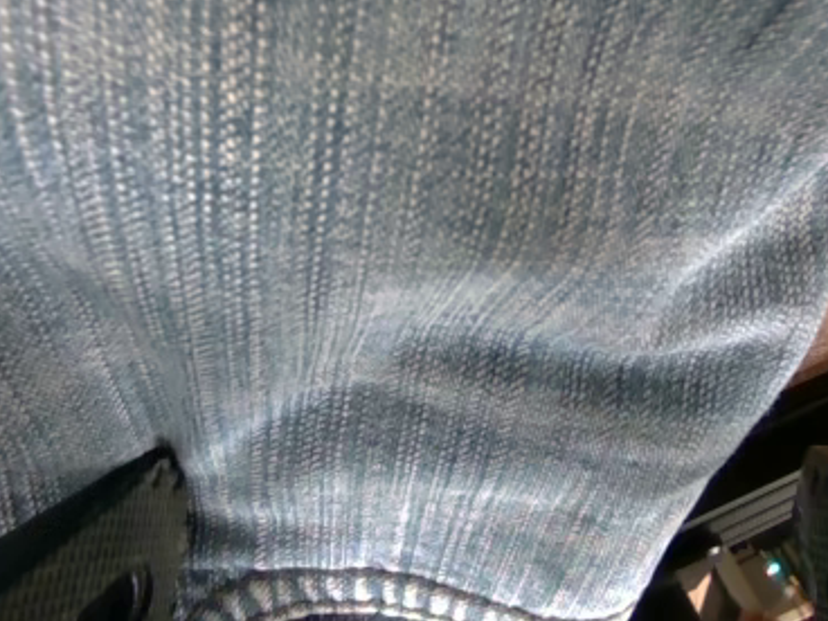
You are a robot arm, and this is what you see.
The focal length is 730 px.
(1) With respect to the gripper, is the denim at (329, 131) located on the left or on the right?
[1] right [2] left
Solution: [2] left
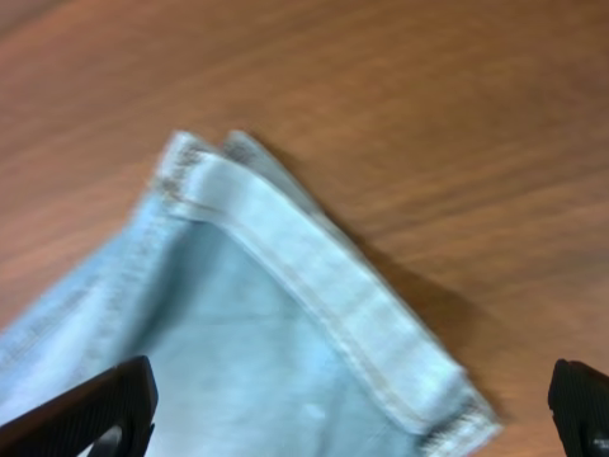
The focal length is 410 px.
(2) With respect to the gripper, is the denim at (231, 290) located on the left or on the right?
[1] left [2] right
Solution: [1] left
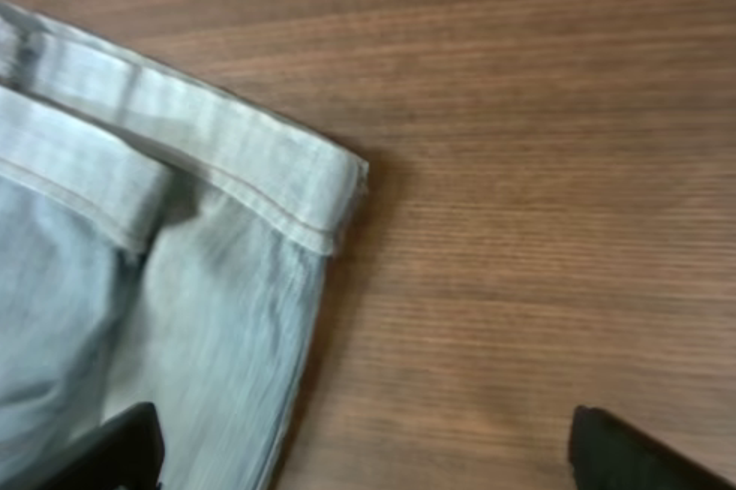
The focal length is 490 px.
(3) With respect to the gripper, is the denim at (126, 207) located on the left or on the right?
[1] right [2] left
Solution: [2] left
